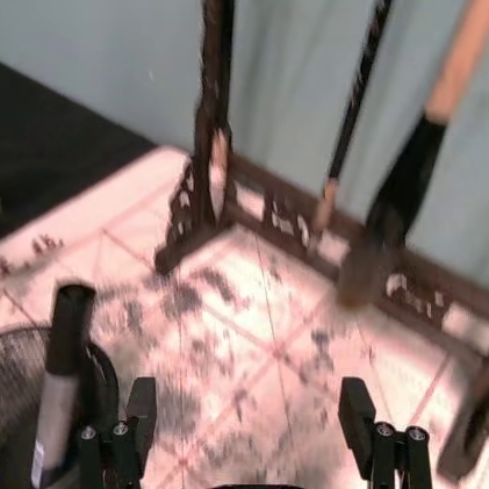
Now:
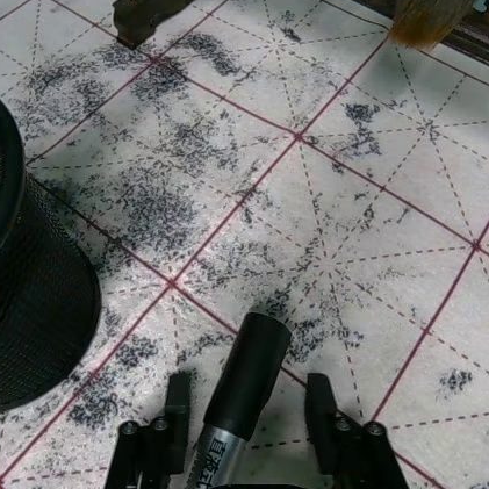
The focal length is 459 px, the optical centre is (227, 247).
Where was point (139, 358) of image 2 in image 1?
out of view
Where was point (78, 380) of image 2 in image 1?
out of view
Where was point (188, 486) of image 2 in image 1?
out of view
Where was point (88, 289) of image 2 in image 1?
hidden
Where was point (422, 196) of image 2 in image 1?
hidden
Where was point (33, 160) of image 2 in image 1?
hidden
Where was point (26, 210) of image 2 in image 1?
hidden
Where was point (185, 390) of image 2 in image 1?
out of view
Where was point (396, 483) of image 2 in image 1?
on the gripper
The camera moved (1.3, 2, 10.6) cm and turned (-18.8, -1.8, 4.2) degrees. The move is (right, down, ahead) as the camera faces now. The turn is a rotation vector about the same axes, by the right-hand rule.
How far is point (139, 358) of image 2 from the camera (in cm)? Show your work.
Match in image 1: out of view, so can't triangulate
Depth ≈ 18.7 cm
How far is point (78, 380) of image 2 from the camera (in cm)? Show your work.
Match in image 1: out of view, so can't triangulate
Depth ≈ 18.3 cm
